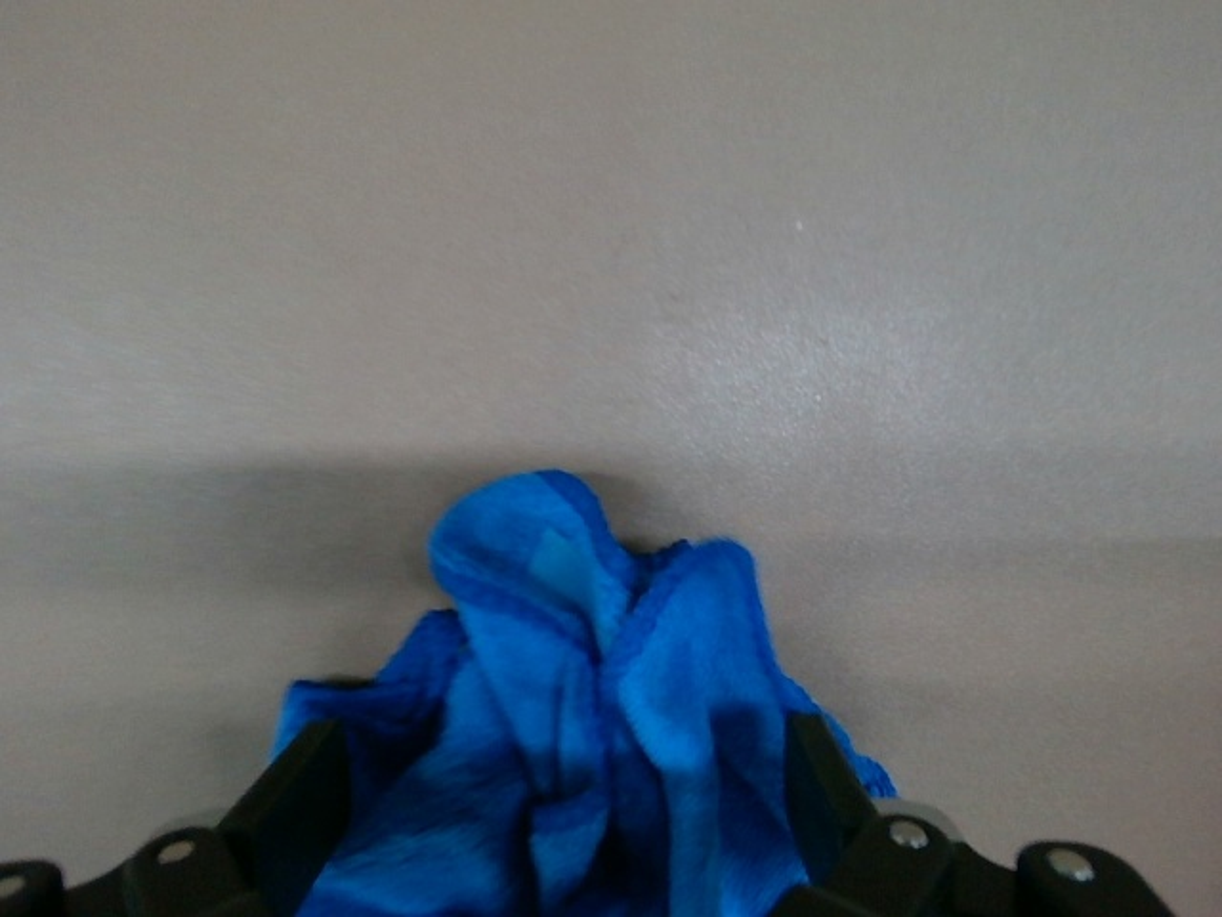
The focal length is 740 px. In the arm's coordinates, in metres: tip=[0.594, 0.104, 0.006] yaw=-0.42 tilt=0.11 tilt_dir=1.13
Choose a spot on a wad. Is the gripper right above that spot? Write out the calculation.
Wad: at (575, 650)
Going straight down, the gripper lands at: (566, 730)
Error right in the picture ≈ 0.004 m
Error up in the picture ≈ 0.024 m
Picture right, in the arm's axes = (cos(yaw), sin(yaw)) = (cos(-0.42), sin(-0.42)) = (0.913, -0.408)
Picture up, in the arm's axes = (-sin(yaw), cos(yaw)) = (0.408, 0.913)
Move = error right × picture right + error up × picture up = 0.004 × (0.913, -0.408) + 0.024 × (0.408, 0.913) = (0.013, 0.020) m
Target = tip + move = (0.594, 0.104) + (0.013, 0.020) = (0.607, 0.124) m
Length of the move = √(0.013² + 0.020²) = 0.024 m
Lined up (within 0.02 m)? 0.024 ≥ 0.02, so no
